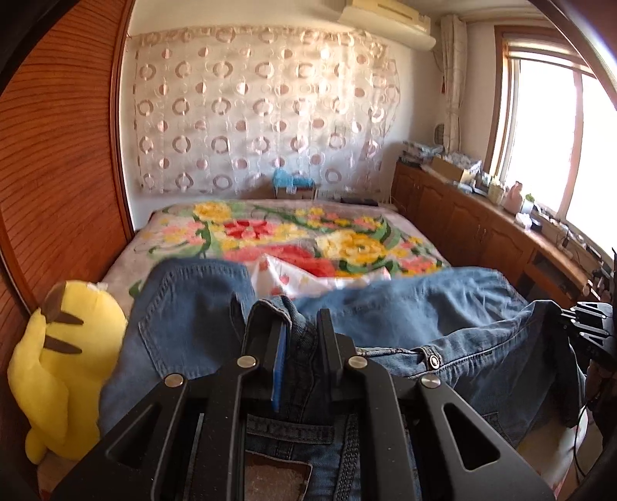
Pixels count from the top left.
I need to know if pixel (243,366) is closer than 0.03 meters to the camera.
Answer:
no
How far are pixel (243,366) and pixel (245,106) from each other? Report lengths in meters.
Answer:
About 1.86 meters, straight-line.
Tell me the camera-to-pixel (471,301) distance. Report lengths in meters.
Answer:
Approximately 0.32 meters.
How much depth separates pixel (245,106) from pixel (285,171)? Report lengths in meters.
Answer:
Roughly 0.37 meters farther from the camera.
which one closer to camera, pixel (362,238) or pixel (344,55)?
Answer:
Pixel (362,238) is closest.
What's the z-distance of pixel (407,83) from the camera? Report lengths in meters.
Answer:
About 1.51 meters from the camera.
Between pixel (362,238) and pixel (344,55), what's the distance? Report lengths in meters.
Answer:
Estimated: 1.53 meters.
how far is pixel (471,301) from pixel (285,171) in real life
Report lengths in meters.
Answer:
roughly 1.75 meters
